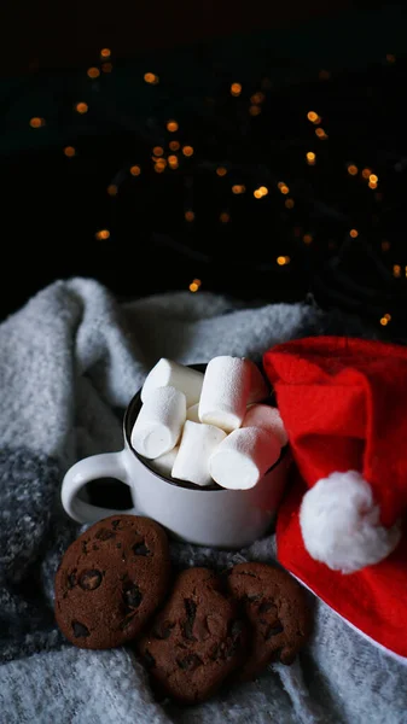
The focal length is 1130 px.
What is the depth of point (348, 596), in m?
0.597
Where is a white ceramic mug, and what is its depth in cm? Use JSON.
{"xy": [178, 495], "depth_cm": 60.1}
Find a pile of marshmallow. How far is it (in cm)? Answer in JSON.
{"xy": [209, 422], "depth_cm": 60.4}
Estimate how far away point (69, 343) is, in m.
0.734
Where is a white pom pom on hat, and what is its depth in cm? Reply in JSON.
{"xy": [344, 524], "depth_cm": 52.9}
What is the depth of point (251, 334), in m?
0.725
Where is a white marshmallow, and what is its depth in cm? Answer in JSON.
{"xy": [225, 392], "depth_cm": 59.8}
